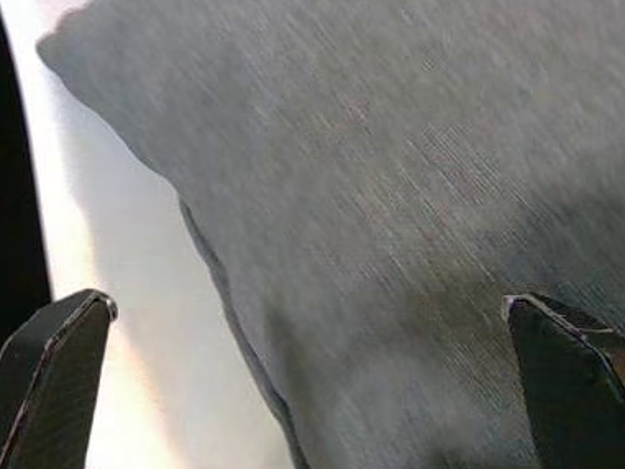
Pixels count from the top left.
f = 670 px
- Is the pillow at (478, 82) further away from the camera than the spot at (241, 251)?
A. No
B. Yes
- A. No
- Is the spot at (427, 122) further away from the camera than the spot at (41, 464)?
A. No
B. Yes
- B. Yes
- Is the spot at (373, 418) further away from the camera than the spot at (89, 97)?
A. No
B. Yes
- A. No
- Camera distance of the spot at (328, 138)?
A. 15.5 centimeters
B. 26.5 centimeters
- A. 15.5 centimeters
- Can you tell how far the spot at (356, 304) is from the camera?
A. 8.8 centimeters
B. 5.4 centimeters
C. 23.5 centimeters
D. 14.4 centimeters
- D. 14.4 centimeters
